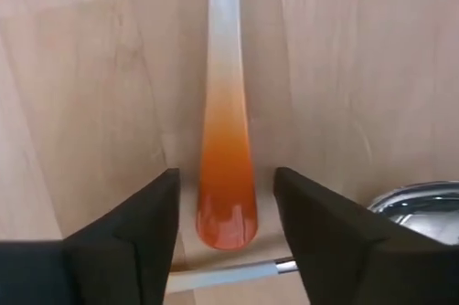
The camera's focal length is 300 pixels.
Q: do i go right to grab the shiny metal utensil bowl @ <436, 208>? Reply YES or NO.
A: YES
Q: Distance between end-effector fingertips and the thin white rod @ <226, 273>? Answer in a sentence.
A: It measures 1.2 in.
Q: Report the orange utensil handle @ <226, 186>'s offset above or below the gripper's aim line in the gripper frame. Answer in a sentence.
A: Moving 0.4 in up aligns it.
